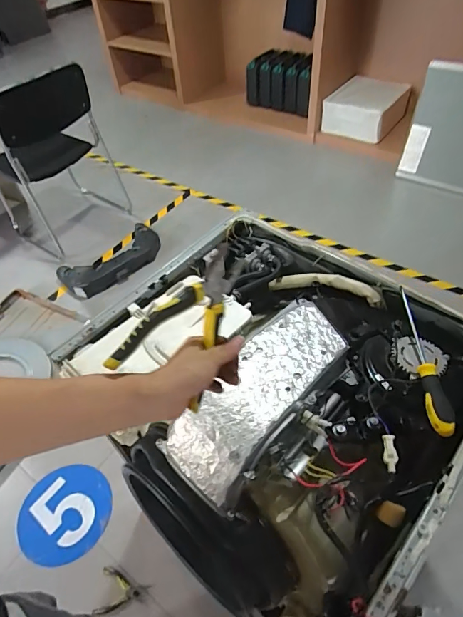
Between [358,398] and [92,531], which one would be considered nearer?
[358,398]

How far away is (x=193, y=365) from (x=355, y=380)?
12.13 inches

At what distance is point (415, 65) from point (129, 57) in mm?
1311

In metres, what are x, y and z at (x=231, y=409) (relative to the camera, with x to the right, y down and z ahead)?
(0.000, 0.137, 0.541)

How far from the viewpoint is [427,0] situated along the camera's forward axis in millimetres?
1393

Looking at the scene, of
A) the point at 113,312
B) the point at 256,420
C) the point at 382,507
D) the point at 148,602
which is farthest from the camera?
the point at 148,602

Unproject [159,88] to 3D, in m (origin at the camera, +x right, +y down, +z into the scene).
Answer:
(-0.377, -1.156, 2.091)

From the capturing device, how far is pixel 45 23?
205.6cm

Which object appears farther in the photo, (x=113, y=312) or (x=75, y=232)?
(x=75, y=232)

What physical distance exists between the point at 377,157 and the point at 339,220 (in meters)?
0.335

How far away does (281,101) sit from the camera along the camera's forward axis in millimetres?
1971

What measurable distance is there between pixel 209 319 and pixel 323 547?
0.371m

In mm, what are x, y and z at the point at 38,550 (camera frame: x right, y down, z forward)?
(-557, 699, 1149)

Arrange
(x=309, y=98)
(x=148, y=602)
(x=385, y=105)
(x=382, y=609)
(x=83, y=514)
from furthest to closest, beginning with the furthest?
(x=309, y=98) → (x=385, y=105) → (x=83, y=514) → (x=148, y=602) → (x=382, y=609)

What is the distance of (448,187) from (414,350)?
134.8cm

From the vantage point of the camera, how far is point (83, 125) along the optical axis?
1477mm

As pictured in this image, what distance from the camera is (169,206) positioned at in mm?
1943

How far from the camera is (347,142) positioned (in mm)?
1854

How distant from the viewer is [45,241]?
184.0cm

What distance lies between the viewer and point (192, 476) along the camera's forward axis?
21.94 inches

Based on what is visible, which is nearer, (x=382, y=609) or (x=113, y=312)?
(x=382, y=609)

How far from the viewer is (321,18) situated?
1.537 meters

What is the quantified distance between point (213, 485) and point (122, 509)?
818 millimetres
